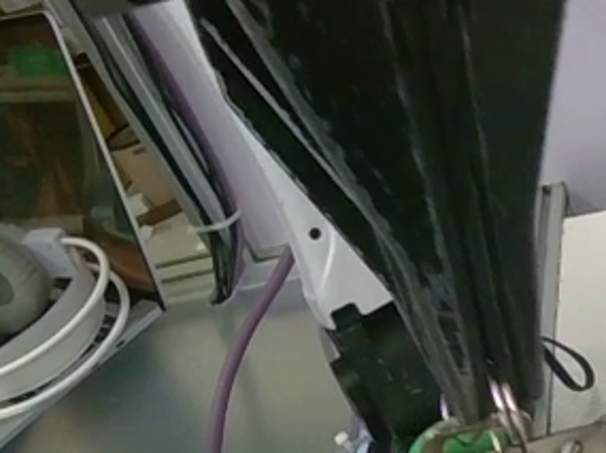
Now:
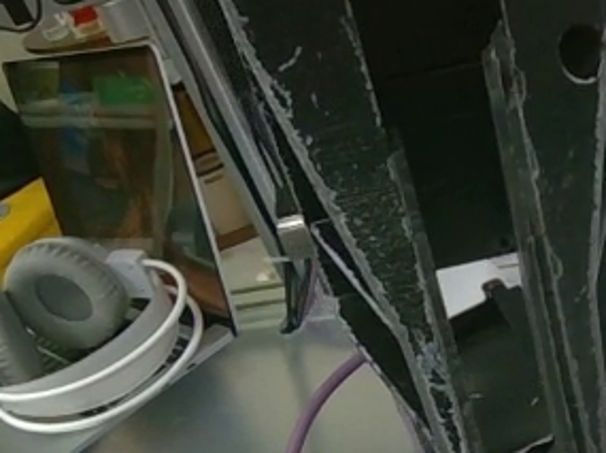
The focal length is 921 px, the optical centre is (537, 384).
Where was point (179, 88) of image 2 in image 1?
[82, 59]
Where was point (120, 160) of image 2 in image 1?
[28, 136]
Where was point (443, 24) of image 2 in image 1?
moved
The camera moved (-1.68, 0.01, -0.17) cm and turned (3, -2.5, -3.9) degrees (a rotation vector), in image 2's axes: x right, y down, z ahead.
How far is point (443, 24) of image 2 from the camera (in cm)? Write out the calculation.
In image 1: it moved, so can't triangulate
Depth ~ 15.1 cm
